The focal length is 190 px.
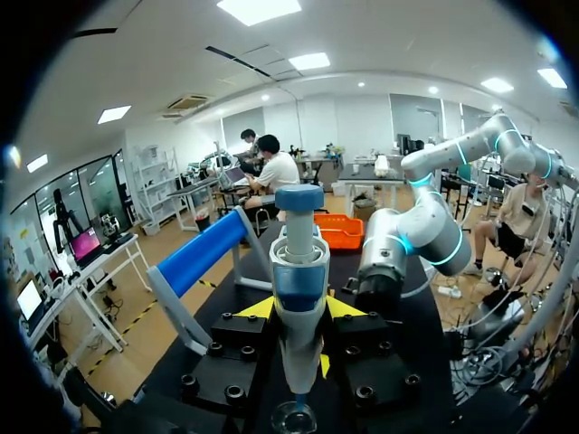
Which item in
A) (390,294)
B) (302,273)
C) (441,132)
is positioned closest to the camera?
(302,273)

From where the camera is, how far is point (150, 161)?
3332 mm

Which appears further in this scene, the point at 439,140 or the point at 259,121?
the point at 259,121

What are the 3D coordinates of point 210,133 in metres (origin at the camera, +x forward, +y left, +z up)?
(5.410, 2.961, 3.119)

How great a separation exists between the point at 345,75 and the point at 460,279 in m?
3.762

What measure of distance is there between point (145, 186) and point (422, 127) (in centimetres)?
731.9

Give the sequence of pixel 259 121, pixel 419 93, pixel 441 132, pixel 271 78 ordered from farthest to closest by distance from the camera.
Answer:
1. pixel 259 121
2. pixel 441 132
3. pixel 419 93
4. pixel 271 78

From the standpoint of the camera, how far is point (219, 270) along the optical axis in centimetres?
197.8

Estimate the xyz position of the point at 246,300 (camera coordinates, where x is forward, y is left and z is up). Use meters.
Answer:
(0.536, 0.157, -0.225)

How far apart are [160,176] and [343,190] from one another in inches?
174.89

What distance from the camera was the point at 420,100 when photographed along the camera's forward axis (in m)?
3.718

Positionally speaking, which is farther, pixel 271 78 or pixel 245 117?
pixel 245 117

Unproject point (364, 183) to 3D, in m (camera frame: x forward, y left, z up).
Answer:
(1.843, -0.665, 0.439)

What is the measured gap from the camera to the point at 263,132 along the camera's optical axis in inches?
213.08

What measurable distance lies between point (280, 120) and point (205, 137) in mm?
2486

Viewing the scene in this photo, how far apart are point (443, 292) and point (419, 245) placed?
1443 millimetres

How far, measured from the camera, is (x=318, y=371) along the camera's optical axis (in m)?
0.316

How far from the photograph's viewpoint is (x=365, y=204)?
2422 mm

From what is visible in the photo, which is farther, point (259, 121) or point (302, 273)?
point (259, 121)

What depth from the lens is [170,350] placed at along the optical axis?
0.347m

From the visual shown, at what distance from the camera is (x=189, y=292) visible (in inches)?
65.09

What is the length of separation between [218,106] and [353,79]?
3.189 m

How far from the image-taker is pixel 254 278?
63.1 cm
